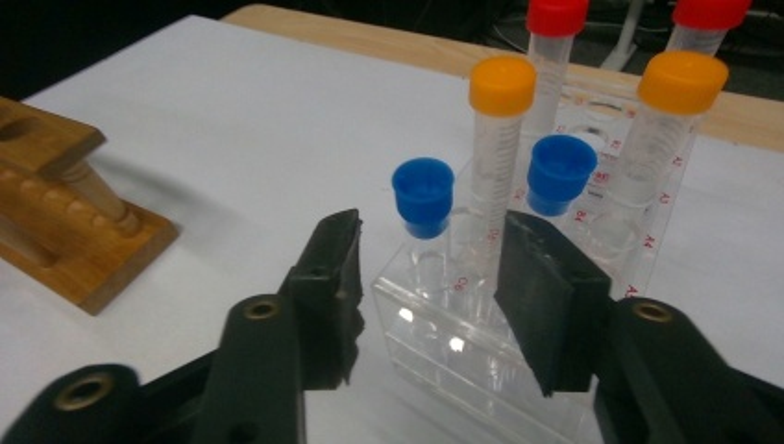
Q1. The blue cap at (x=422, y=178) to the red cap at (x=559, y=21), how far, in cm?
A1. approximately 8.9 cm

